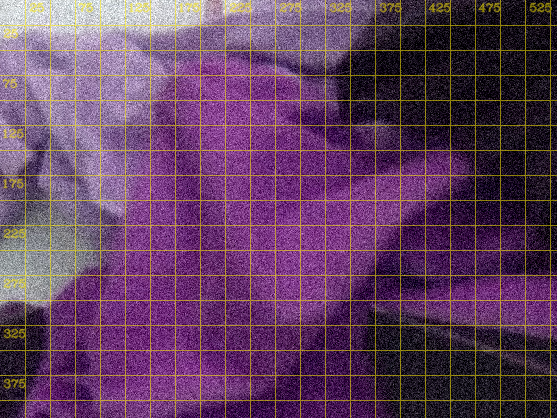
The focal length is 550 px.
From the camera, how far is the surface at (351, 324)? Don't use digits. Thirteen centimetres.
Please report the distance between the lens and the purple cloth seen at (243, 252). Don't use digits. Thirteen centimetres.
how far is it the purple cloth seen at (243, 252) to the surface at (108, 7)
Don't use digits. Seventeen centimetres.
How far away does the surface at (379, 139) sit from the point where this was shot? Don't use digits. Fifteen centimetres.
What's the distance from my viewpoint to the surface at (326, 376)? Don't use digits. Thirteen centimetres.
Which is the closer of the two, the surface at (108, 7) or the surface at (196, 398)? The surface at (196, 398).
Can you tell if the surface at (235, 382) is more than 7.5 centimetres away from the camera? Yes.
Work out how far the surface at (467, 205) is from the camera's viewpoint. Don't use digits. Thirteen centimetres.
